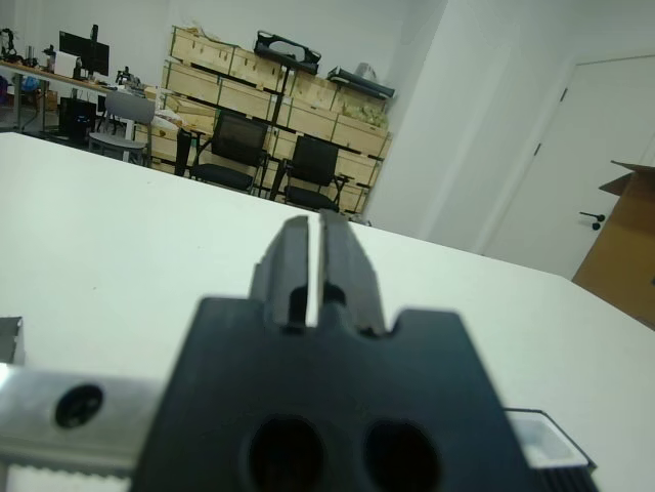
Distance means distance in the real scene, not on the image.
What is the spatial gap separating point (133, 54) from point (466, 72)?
3.278 metres

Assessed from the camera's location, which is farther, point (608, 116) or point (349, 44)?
point (349, 44)

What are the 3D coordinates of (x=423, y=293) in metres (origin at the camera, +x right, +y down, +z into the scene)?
(0.164, 0.067, 0.435)

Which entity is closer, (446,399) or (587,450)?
(446,399)

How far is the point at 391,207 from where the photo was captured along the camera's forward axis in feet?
9.370

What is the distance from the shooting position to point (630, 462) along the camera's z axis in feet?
0.749

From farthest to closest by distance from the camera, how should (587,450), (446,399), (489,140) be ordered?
(489,140) → (587,450) → (446,399)

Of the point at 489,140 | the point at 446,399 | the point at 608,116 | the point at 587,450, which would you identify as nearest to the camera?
the point at 446,399

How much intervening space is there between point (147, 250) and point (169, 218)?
112 millimetres

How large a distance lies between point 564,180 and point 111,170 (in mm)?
2597

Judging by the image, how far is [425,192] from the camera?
8.863ft

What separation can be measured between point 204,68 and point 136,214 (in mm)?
3036

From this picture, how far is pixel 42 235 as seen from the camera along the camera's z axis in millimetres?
307

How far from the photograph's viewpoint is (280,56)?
9.067ft

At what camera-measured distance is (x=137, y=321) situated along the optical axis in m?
0.233

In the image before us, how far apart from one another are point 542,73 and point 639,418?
283.6 cm

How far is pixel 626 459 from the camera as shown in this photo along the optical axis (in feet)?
0.758

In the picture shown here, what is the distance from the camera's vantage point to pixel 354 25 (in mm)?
2863

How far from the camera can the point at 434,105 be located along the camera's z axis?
8.158ft

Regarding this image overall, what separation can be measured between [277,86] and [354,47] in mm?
836

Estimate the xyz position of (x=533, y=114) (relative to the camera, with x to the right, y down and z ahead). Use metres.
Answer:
(1.729, -1.026, 2.309)

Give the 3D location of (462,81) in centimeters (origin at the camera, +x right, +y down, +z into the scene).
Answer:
(120.8, -131.3, 238.4)

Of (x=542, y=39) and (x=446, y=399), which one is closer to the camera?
(x=446, y=399)
